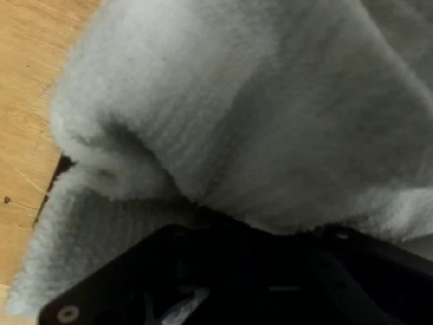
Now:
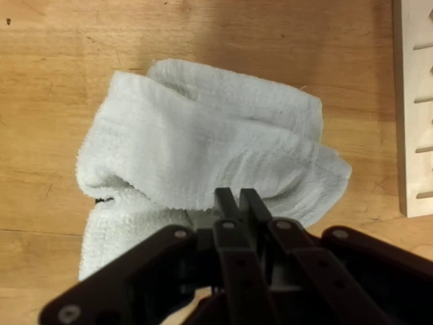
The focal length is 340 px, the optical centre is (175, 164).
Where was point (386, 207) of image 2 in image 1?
hidden
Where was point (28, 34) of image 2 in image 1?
out of view
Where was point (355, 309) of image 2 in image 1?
on the gripper
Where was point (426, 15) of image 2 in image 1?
out of view
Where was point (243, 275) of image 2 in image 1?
on the gripper
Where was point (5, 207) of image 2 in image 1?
out of view
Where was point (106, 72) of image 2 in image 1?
out of view
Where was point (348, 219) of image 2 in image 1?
hidden
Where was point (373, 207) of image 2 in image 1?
hidden
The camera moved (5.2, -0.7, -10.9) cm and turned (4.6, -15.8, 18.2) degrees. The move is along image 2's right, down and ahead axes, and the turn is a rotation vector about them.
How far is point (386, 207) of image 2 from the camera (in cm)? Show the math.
Same point in image 1: hidden, so can't triangulate
Depth ≈ 35.9 cm
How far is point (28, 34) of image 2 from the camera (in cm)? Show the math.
Same point in image 1: out of view, so can't triangulate
Depth ≈ 33.4 cm
